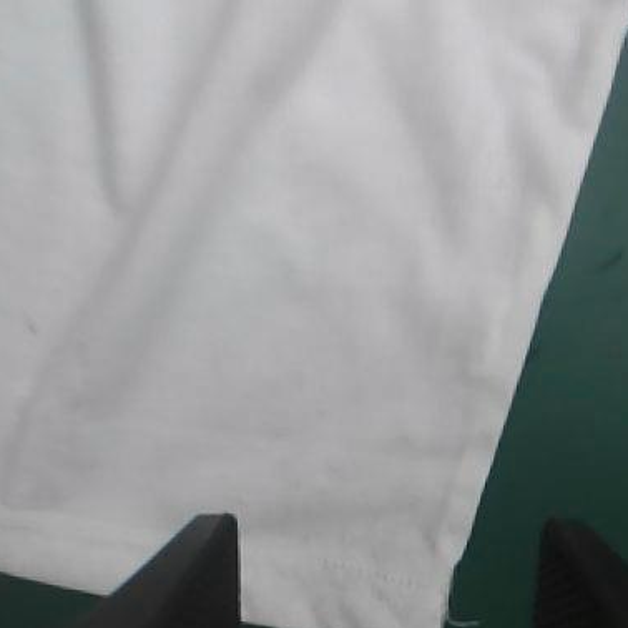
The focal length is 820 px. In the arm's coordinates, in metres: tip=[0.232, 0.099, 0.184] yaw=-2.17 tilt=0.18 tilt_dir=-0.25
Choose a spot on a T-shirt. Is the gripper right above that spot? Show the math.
T-shirt: pixel (210, 256)
Going straight down, the gripper lands at: (408, 412)
Error right in the picture ≈ -0.052 m
Error up in the picture ≈ 0.039 m
Picture right, in the arm's axes = (cos(yaw), sin(yaw)) = (cos(-2.17), sin(-2.17)) = (-0.564, -0.826)
Picture up, in the arm's axes = (-sin(yaw), cos(yaw)) = (0.826, -0.564)
Move = error right * picture right + error up * picture up = -0.052 * (-0.564, -0.826) + 0.039 * (0.826, -0.564) = (0.062, 0.021) m
New position = tip + move = (0.232, 0.099) + (0.062, 0.021) = (0.294, 0.120) m
Length of the move = sqrt(0.062^2 + 0.021^2) = 0.065 m
Lined up (within 0.02 m)? 0.065 >= 0.02, so no
